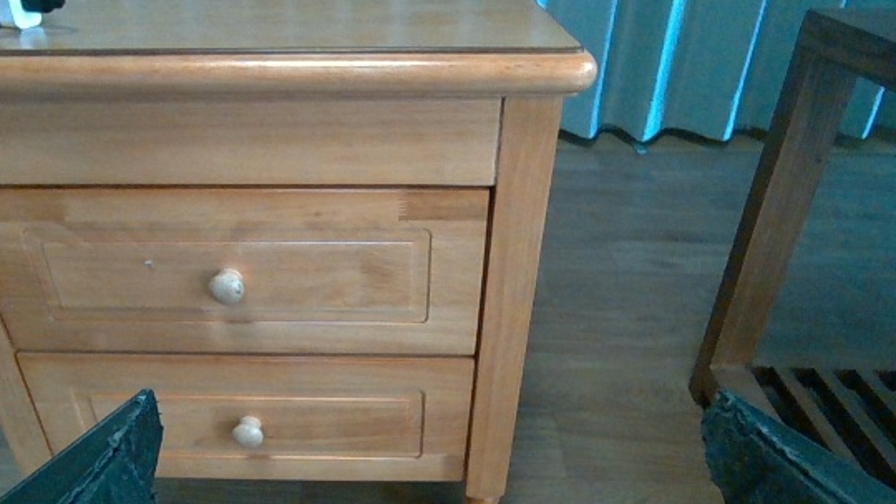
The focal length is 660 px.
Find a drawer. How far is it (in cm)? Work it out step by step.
Location: (337, 416)
Edges: (38, 414), (467, 420)
Span in pixels = √((467 - 38)² + (420 - 414)²) = 429 px
Actual span ≈ 37.2 cm
Distance = focal length · actual span / span in pixels = 660 · 37.2 / 429 = 57.2 cm
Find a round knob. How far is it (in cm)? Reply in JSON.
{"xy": [249, 433], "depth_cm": 55.3}
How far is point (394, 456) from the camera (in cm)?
59.0
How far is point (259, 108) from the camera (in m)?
0.419
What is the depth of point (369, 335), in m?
0.516
